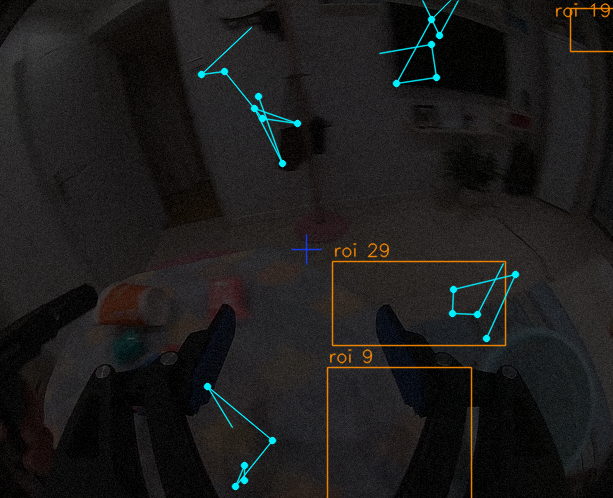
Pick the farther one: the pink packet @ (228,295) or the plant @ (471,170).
The plant
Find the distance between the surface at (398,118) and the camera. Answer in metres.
1.4m
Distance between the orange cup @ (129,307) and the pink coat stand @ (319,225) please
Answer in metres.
1.5m
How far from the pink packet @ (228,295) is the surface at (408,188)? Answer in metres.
1.8m
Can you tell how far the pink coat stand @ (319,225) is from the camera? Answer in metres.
1.7m
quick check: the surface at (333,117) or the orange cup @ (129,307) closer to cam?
The orange cup @ (129,307)
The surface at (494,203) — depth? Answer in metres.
1.6m
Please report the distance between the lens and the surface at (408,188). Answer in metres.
1.8m
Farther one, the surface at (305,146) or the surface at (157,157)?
The surface at (157,157)
